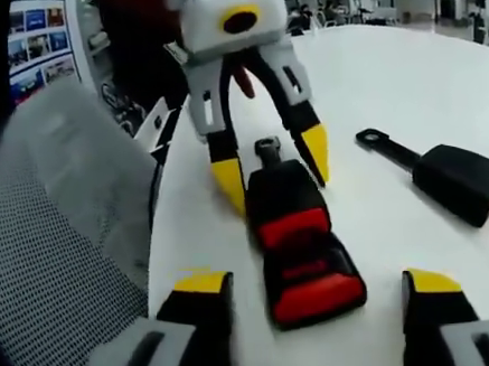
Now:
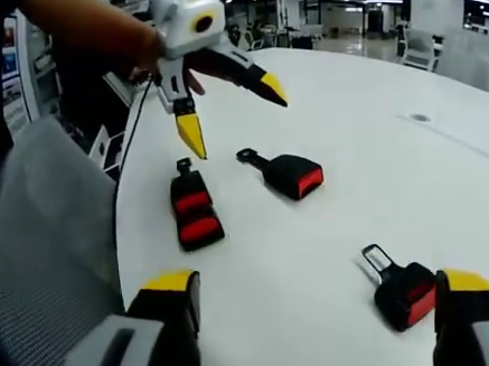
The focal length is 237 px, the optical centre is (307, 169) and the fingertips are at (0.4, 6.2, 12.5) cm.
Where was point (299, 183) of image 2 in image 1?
out of view
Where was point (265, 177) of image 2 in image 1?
[415, 179]
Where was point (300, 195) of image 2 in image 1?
[485, 218]
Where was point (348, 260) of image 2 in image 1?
out of view
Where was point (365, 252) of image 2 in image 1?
out of view
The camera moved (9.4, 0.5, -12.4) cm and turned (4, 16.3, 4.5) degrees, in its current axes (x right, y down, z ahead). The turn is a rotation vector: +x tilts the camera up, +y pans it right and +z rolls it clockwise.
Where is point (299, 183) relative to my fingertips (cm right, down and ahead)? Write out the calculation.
Match in image 1: out of view, so can't triangulate
Estimated depth ≈ 27.3 cm
Right of the camera = (x - centre x) * depth / focal length = (299 - 307) * 27.3 / 237 = -0.9 cm
Down from the camera = (y - centre y) * depth / focal length = (183 - 169) * 27.3 / 237 = 1.6 cm
From the fingertips = (right, down, depth) - fingertips = (-0.9, 1.6, 27.3) - (0.4, 6.2, 12.5) = (-1.3, -4.6, 14.8) cm
Between the fingers? no
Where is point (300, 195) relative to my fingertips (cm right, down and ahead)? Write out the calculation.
Match in image 1: (485, 218)
Lens distortion: too large to triangulate
Estimated depth ≈ 28.0 cm
Right of the camera = (x - centre x) * depth / focal length = (300 - 307) * 28.0 / 237 = -0.8 cm
Down from the camera = (y - centre y) * depth / focal length = (195 - 169) * 28.0 / 237 = 3.1 cm
From the fingertips = (right, down, depth) - fingertips = (-0.8, 3.1, 28.0) - (0.4, 6.2, 12.5) = (-1.2, -3.1, 15.5) cm
Between the fingers? no
